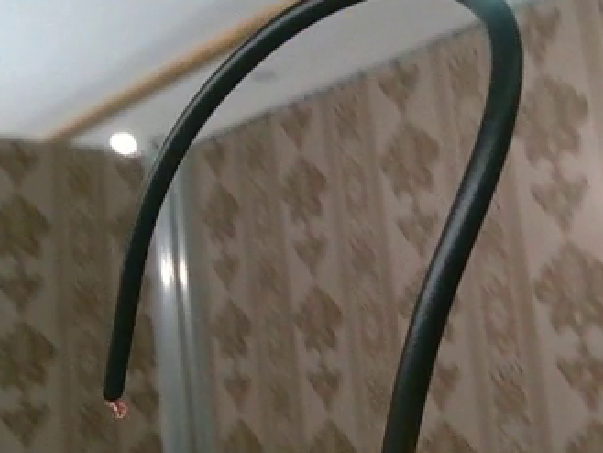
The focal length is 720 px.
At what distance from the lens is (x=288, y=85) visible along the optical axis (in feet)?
11.66

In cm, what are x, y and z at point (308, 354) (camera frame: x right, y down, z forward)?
(0.9, 13.2, 74.2)

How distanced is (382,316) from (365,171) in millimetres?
139

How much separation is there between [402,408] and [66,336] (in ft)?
2.53

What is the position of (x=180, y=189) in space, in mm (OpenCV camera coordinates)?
(-143, -44, 881)

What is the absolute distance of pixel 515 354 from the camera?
22.34 inches

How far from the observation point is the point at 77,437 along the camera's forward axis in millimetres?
788

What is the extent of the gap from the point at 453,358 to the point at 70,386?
42.2 centimetres

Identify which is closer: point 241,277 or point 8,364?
point 8,364

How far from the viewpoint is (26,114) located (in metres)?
3.89

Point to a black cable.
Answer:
[486, 160]

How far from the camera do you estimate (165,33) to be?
123.06 inches

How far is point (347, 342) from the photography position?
2.307ft

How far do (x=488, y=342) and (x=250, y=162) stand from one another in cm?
35.1

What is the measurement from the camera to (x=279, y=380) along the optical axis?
2.541 ft

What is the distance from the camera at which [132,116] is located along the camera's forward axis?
3.77 metres

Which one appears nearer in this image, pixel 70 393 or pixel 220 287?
pixel 70 393

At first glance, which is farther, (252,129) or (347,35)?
(347,35)
